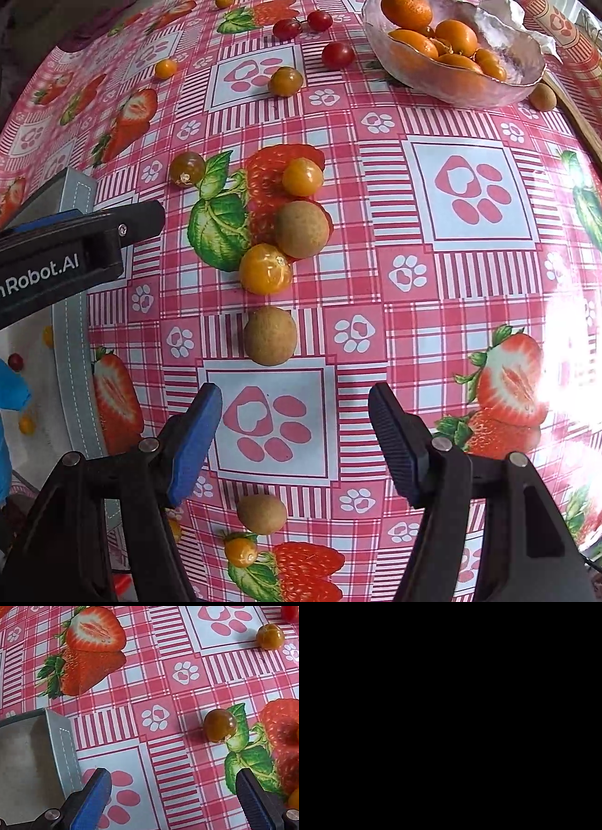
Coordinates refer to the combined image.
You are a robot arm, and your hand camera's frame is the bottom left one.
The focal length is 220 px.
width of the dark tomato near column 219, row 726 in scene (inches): 0.9
